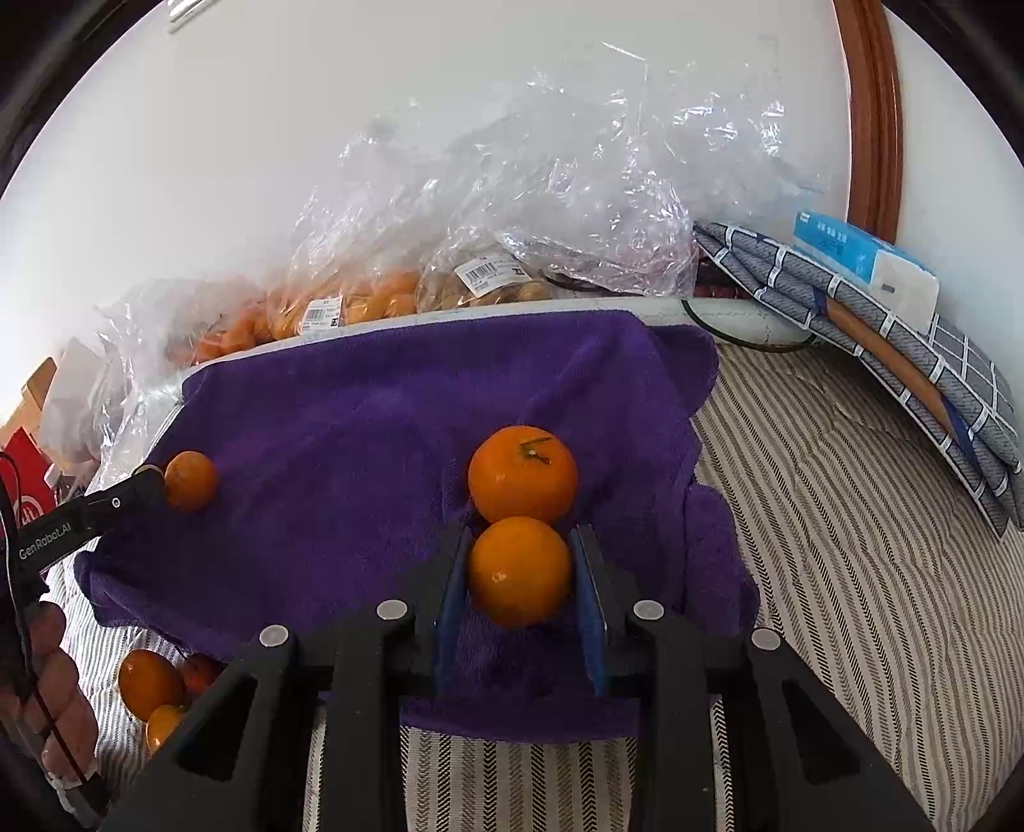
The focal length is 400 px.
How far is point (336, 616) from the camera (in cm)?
13.8
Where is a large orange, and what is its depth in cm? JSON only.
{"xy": [520, 472], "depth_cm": 14.1}
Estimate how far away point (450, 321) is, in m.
0.238
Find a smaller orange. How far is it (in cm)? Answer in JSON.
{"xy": [190, 478], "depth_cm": 17.5}
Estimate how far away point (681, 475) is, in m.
0.133
